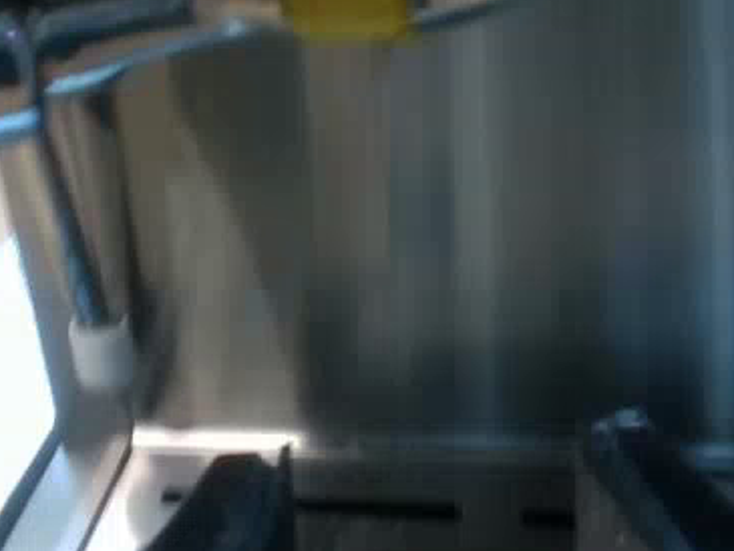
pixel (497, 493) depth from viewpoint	257 mm
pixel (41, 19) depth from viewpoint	151 mm
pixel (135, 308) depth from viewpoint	267 mm
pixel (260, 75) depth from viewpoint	228 mm
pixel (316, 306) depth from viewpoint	257 mm
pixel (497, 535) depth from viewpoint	248 mm
